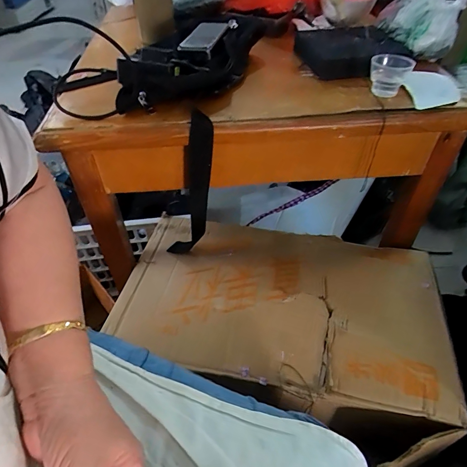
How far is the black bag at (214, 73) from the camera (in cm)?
54.6
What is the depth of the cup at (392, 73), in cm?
50.1
